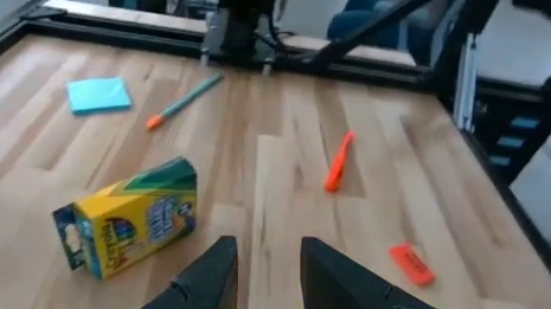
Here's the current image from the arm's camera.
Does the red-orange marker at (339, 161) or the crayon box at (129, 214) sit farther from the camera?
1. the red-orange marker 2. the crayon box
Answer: 1
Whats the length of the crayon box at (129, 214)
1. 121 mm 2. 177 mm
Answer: 1
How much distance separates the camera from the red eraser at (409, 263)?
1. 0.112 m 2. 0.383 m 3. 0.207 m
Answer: 2
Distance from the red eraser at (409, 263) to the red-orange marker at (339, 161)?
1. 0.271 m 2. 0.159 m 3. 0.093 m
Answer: 2
